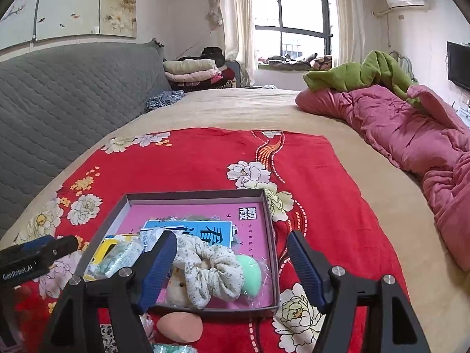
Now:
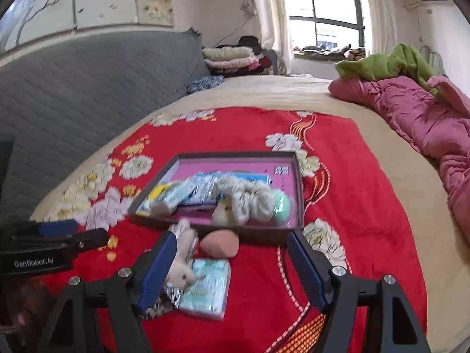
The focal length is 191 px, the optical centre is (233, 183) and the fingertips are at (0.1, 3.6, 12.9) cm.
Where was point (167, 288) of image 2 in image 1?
out of view
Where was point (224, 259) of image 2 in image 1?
[187, 345]
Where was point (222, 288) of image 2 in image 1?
out of view
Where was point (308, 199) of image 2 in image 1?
[282, 255]
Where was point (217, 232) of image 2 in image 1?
[175, 315]
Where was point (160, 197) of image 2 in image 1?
[106, 262]
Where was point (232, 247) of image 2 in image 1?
[194, 331]
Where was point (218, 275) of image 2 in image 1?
out of view
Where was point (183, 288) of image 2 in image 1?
out of view
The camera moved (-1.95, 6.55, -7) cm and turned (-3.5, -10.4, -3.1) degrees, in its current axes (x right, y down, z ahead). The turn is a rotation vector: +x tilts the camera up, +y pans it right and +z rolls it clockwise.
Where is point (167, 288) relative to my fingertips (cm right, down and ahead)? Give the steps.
Match in image 1: out of view, so can't triangulate
Depth: about 17.9 cm
Right of the camera: about -7.4 cm
Down from the camera: about 11.7 cm
Offset = (right, down, depth) - fingertips = (-7.4, 11.7, 17.9) - (0.1, 3.6, 12.9) = (-7.5, 8.1, 5.0) cm
Between the fingers? no
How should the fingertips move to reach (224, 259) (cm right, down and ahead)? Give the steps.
Match in image 1: (187, 345)
Lens distortion: too large to triangulate
Depth: about 23.7 cm
Right of the camera: about -1.2 cm
Down from the camera: about 10.1 cm
Offset = (right, down, depth) - fingertips = (-1.2, 10.1, 23.7) - (0.1, 3.6, 12.9) = (-1.3, 6.5, 10.8) cm
Between the fingers? no
